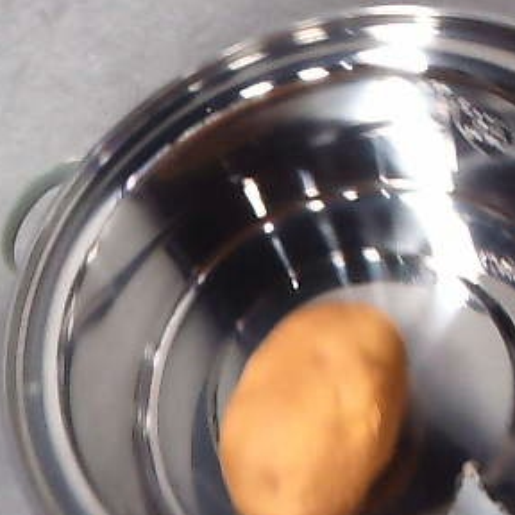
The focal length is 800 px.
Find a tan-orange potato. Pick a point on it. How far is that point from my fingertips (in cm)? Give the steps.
Where the fingertips would meet: at (172, 494), depth ≈ 13.4 cm
Tan-orange potato: at (319, 419), depth ≈ 27.9 cm
Ahead = object depth - fingertip depth = 27.9 - 13.4 = 14.5 cm
Right of the fingertips ≈ 5.1 cm
Down from the fingertips ≈ 0.2 cm
Distance = sqrt(ahead^2 + right^2 + down^2) = sqrt(14.5^2 + 5.1^2 + 0.2^2) = 15.4 cm
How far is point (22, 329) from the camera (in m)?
0.304
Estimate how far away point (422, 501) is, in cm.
31.7
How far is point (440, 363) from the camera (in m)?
0.342
